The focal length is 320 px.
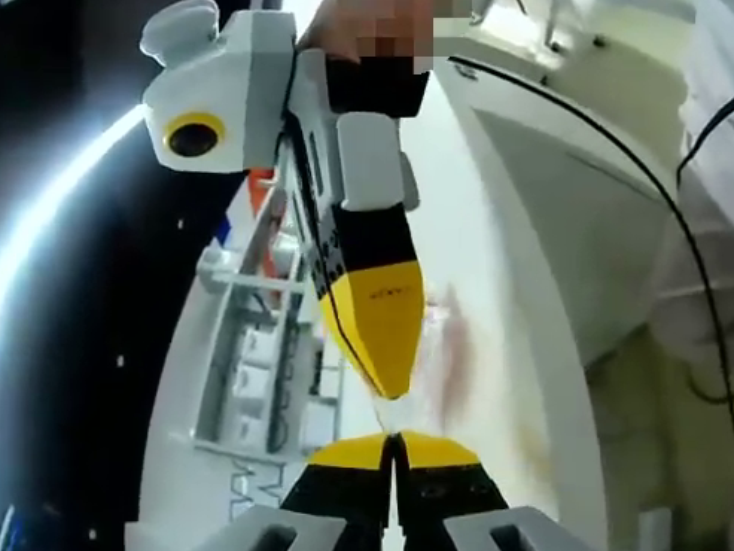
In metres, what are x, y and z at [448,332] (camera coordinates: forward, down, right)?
(0.195, 0.036, 0.052)

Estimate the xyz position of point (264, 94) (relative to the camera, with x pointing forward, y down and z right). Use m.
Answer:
(0.115, -0.078, -0.045)

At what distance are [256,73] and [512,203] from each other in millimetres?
164

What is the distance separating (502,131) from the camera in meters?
0.27

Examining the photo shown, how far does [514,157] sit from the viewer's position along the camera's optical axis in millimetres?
291

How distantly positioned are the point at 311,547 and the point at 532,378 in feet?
0.37

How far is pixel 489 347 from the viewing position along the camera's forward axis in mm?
156

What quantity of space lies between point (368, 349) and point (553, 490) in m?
0.10

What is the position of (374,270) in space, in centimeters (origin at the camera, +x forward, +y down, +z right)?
(10.9, -0.2, 0.3)

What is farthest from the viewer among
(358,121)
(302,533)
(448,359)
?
(448,359)

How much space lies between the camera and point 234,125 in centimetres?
12.4

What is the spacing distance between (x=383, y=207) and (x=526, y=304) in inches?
3.39

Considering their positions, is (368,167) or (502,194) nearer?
(368,167)

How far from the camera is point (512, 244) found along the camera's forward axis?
165mm

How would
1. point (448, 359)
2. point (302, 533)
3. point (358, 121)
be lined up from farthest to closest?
point (448, 359)
point (358, 121)
point (302, 533)

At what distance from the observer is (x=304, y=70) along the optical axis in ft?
0.36

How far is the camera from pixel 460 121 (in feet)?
0.82

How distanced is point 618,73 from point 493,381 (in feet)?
4.60

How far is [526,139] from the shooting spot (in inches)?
11.10

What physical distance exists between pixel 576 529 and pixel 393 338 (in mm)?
118

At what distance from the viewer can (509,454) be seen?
12.2 cm

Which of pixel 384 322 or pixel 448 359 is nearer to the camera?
pixel 384 322

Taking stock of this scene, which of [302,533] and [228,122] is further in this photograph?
[228,122]
